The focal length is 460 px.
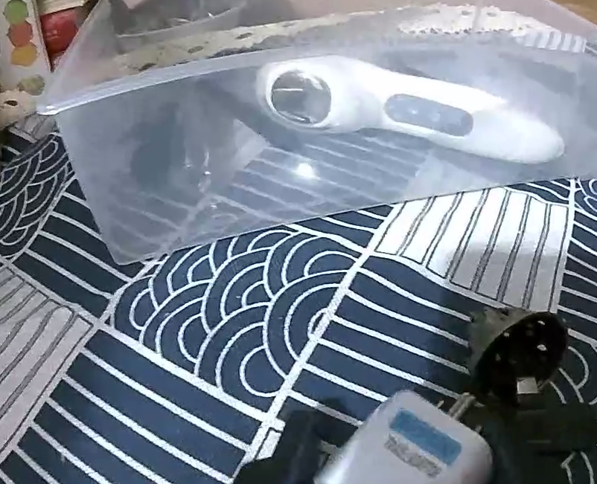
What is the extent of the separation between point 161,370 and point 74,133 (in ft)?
0.254

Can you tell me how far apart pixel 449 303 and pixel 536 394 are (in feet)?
0.157

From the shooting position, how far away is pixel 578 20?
19.9 cm

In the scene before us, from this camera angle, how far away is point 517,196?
19.2cm

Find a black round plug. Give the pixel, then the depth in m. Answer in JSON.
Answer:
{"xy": [514, 358], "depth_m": 0.112}

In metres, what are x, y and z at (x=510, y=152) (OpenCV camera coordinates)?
(0.090, -0.042, 0.182)

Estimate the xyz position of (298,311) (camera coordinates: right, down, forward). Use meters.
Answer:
(0.000, 0.023, 0.151)

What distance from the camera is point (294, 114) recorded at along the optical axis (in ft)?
0.475

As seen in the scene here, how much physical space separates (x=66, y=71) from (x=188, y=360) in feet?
0.344

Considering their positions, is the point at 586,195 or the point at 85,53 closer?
the point at 85,53

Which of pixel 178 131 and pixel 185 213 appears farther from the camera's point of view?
pixel 185 213

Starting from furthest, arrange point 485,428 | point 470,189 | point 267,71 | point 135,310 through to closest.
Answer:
point 470,189 > point 135,310 > point 267,71 > point 485,428

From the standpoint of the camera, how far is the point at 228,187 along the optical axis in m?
0.159

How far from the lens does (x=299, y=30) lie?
0.292 meters

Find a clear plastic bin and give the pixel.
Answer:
[551,139]

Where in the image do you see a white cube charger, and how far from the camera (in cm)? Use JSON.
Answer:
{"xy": [403, 481], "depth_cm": 8.2}

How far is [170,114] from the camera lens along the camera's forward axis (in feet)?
0.431

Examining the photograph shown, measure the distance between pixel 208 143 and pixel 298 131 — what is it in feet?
0.097

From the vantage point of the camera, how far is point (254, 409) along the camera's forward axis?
12.8 centimetres

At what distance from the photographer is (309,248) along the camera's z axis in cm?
17.0
